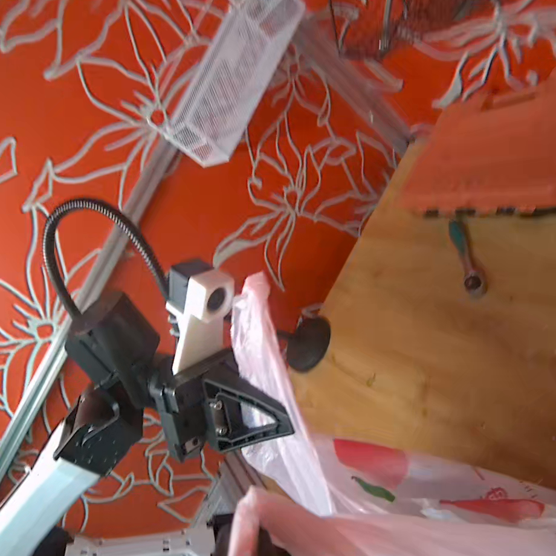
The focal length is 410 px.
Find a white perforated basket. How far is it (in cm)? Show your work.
Position in the image: (251, 42)
Endpoints: (207, 51), (268, 83)
Apparent size = sqrt((268 - 207)^2 + (83 - 51)^2) = 69 px
Physical size ≈ 10.3 cm
Depth = focal length * physical size / apparent size = 410 * 10.3 / 69 = 61.2 cm
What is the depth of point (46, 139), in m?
0.670
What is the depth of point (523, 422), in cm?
45.6
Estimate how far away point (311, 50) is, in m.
0.793
